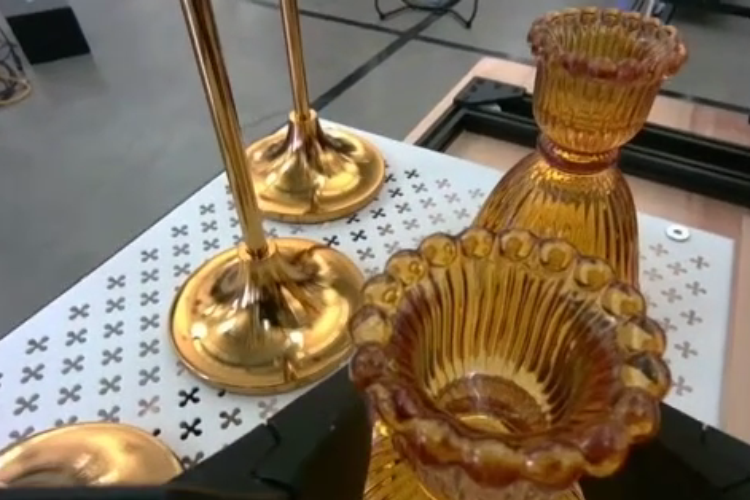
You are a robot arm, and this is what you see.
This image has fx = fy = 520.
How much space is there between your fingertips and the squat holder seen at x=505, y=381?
2.0 cm.
